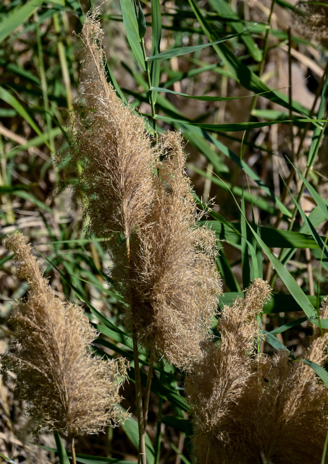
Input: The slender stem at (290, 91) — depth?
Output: 101.7 centimetres
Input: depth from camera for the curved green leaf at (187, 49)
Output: 83.9 centimetres
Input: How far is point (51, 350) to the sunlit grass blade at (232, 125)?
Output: 35.7 centimetres
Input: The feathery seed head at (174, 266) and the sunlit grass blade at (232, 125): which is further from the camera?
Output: the sunlit grass blade
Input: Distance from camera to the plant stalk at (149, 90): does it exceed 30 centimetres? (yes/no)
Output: yes
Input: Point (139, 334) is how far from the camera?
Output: 78.0 centimetres
